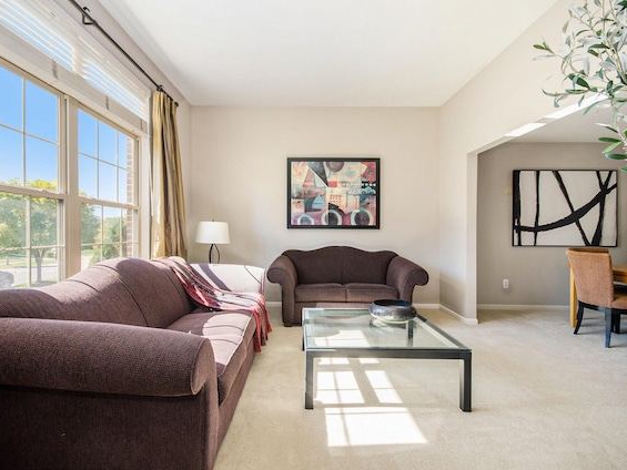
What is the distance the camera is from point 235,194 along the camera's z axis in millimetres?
4395

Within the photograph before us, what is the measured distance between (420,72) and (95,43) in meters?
3.01

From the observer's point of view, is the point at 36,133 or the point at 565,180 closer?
the point at 36,133

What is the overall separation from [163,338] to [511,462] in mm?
1657

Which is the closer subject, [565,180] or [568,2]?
[568,2]

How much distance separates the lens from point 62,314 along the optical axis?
1420 millimetres

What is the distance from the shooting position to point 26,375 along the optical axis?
41.2 inches

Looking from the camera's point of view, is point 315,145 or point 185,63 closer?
point 185,63

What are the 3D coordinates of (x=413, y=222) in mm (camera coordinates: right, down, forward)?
(1367, -176, 4530)

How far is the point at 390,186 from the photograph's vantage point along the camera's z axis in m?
4.50

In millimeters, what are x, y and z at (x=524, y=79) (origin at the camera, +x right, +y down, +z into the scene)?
(1835, -1363, 2920)

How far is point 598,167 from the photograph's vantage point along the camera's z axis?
4.59m

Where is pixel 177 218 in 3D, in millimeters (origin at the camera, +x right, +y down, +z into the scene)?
(-1501, -176, 3458)

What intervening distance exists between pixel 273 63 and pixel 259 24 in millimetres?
631

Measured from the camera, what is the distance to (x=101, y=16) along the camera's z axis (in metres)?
2.34

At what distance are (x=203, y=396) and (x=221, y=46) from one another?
2944 mm

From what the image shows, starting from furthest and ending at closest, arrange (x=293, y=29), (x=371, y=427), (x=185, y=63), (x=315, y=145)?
(x=315, y=145), (x=185, y=63), (x=293, y=29), (x=371, y=427)

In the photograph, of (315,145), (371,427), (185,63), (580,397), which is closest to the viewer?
(371,427)

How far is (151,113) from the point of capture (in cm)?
314

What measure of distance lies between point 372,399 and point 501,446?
2.25ft

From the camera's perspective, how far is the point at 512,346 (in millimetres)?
3094

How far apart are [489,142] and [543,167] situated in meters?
1.76

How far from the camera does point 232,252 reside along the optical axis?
14.5 ft
